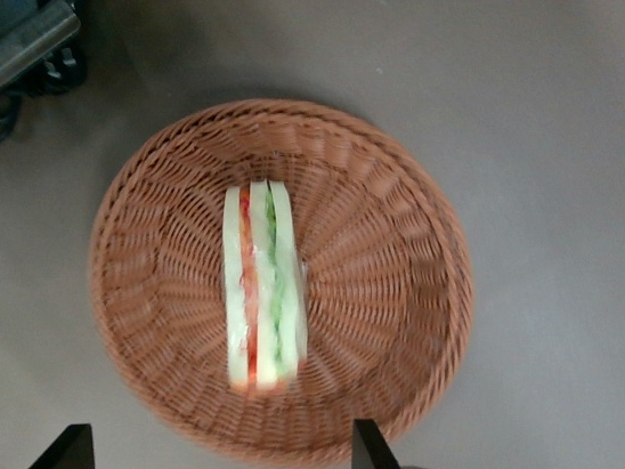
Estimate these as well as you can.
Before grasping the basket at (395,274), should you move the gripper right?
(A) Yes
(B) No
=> A
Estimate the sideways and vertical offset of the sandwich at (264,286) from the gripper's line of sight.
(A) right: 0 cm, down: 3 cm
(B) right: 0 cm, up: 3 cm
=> B
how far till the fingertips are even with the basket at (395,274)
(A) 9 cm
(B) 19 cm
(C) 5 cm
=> B
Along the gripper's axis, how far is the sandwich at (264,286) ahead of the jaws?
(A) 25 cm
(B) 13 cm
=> B
